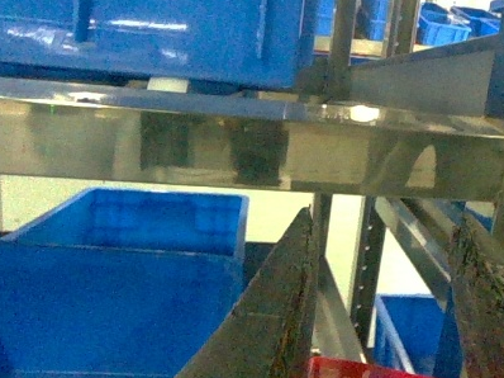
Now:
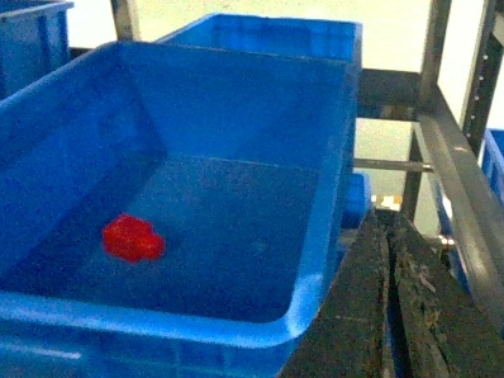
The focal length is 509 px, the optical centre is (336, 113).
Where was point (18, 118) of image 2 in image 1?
out of view
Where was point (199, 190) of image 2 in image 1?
out of view
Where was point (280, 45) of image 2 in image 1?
[162, 220]
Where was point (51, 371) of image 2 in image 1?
out of view
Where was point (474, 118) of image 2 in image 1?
[362, 289]
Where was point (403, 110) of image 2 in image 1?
hidden
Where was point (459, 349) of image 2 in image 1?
on the gripper
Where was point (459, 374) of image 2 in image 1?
on the gripper
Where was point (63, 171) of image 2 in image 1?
out of view
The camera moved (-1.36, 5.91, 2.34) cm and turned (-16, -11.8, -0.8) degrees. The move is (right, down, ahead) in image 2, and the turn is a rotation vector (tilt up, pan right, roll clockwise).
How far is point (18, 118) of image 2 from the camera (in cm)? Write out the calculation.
In image 1: out of view, so can't triangulate
Estimated depth ≈ 48.5 cm
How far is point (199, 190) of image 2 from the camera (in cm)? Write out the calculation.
In image 1: out of view, so can't triangulate
Estimated depth ≈ 65.2 cm
